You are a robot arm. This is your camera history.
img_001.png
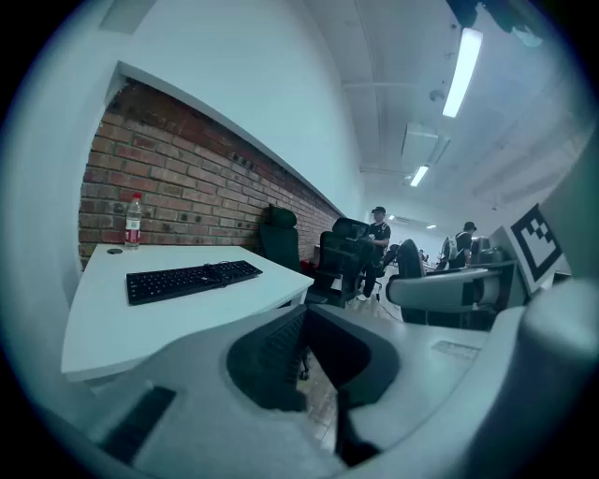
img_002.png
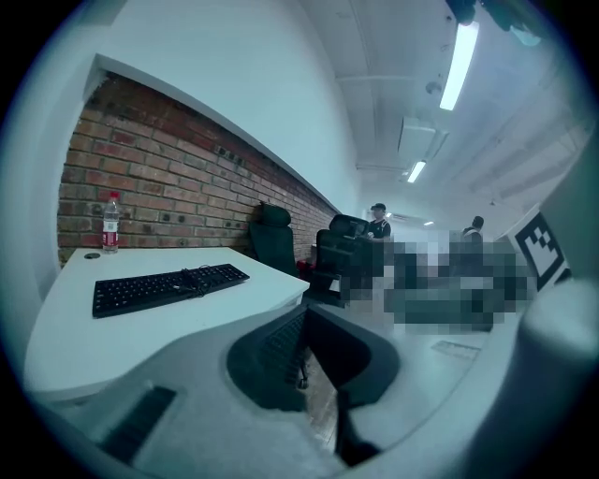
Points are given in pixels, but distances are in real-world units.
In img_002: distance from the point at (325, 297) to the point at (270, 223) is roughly 798 millimetres
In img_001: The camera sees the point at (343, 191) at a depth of 2398 millimetres.
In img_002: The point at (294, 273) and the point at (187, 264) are 862 millimetres apart.
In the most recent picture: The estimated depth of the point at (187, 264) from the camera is 477 millimetres.
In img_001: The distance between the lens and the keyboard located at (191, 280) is 344 millimetres.
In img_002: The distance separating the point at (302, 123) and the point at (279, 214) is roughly 825 millimetres.
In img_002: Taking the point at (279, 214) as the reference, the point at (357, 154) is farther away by 2070 millimetres.
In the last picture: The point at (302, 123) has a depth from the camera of 1005 millimetres.
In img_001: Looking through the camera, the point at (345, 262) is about 1313 millimetres away.
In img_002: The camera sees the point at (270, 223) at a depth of 1026 millimetres.
